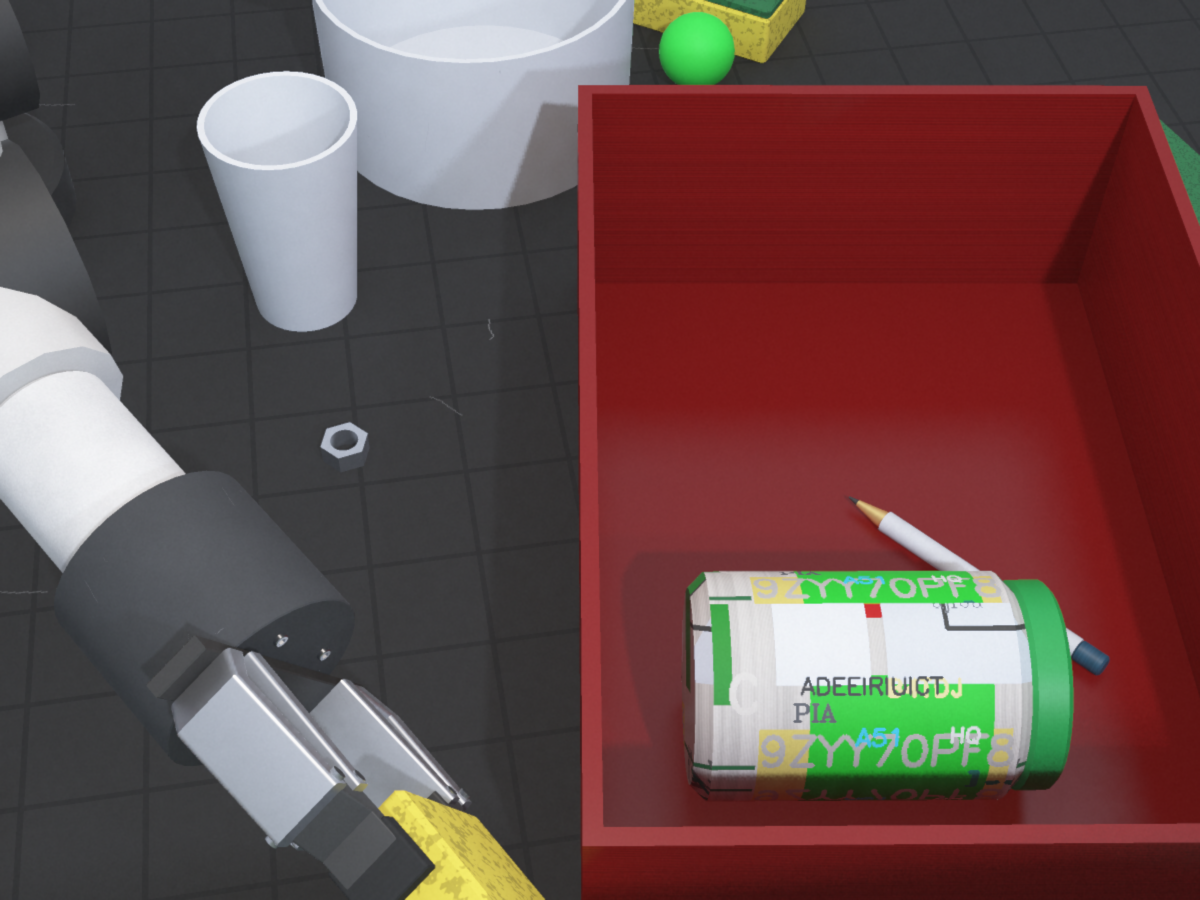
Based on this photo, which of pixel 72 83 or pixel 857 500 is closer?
pixel 857 500

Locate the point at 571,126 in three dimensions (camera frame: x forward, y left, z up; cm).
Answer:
(85.5, 1.5, 16.8)

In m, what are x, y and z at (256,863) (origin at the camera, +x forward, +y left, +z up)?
(0.626, 0.130, -0.157)

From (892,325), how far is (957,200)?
6.8 cm

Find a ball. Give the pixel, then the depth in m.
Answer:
(696,49), 0.914 m

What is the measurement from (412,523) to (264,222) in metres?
0.154

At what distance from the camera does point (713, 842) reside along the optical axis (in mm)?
501

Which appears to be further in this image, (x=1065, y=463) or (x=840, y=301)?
(x=840, y=301)

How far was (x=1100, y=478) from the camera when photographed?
75.3 centimetres

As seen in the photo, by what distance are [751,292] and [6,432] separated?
396 mm

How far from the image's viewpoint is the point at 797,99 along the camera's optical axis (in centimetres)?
75.0

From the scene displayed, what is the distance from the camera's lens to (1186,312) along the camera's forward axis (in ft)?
2.261

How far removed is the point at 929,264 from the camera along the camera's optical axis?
82.7 cm

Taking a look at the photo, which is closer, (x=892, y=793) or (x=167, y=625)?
(x=167, y=625)

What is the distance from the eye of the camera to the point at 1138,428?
0.748 metres

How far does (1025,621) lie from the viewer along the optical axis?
60.1 cm

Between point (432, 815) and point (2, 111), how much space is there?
46.5 centimetres

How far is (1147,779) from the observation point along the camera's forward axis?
65.0 cm

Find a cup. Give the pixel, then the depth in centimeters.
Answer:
[289, 202], 74.1 centimeters
